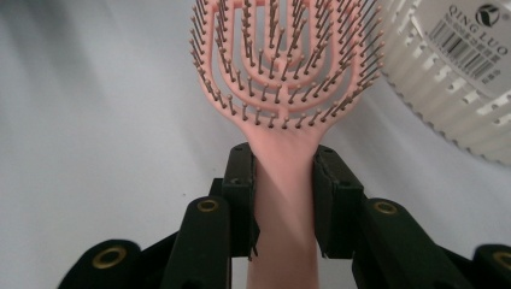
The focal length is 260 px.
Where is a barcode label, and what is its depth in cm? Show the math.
Location: (470, 59)
Endpoints: (432, 31), (488, 69)
Size in the image = sqrt((488 - 432)**2 + (69 - 31)**2) = 68 px
Real size ~ 2.7 cm
Distance = focal length * real size / size in the image = 260 * 2.7 / 68 = 10.3 cm
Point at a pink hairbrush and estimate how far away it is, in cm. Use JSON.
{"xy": [285, 108], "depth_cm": 8.0}
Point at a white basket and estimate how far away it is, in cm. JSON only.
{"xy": [469, 117], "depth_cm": 12.3}
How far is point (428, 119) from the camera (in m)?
0.147
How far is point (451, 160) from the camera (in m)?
0.143
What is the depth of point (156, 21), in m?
0.189
